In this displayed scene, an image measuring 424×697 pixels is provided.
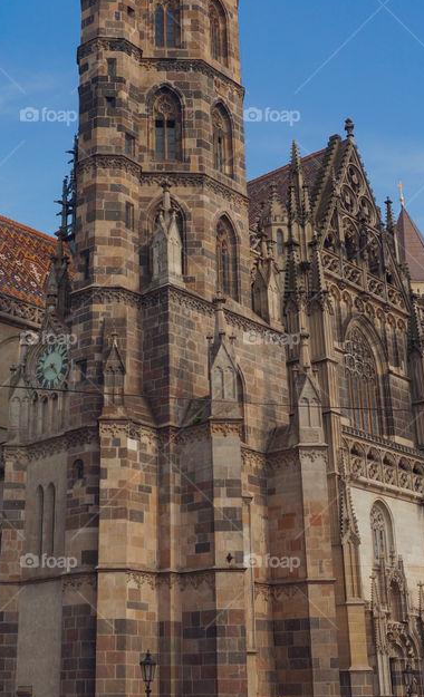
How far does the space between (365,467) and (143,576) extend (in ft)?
34.9

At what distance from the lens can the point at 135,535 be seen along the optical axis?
29489mm

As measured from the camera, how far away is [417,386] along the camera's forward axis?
144 feet

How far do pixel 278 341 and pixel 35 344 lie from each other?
867cm

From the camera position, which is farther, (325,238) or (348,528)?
(325,238)

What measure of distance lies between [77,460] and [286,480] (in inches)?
273

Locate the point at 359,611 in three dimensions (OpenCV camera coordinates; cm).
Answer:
(452, 807, 3250)

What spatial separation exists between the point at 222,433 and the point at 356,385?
13493 millimetres

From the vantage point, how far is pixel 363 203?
45.8 meters

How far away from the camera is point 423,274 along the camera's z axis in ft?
197

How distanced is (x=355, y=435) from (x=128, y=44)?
15.9 meters

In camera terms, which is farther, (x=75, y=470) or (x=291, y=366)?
(x=291, y=366)

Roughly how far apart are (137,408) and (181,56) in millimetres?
13422

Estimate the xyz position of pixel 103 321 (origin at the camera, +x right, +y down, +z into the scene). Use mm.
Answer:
(-3419, -852, 31936)

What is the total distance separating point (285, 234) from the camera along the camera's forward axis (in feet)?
129

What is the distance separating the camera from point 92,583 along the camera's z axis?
2932cm

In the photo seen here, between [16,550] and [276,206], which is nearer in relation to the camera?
[16,550]

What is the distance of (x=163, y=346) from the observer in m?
31.7

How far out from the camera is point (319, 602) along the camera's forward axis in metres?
31.7

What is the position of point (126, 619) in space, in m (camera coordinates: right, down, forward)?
(-2.37, 7.42, 28.60)

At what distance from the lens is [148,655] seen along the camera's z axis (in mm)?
26105
